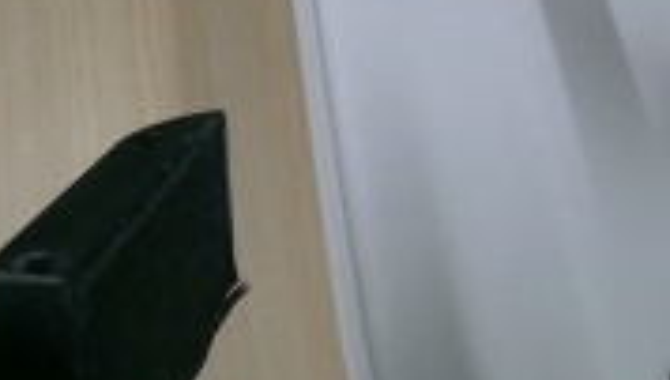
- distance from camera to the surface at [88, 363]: 7.1 centimeters
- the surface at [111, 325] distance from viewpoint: 7.3 centimeters
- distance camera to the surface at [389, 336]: 14.8 centimeters
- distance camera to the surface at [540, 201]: 15.2 centimeters
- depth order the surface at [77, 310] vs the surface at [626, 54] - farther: the surface at [626, 54]
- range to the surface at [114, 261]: 7.3 centimeters
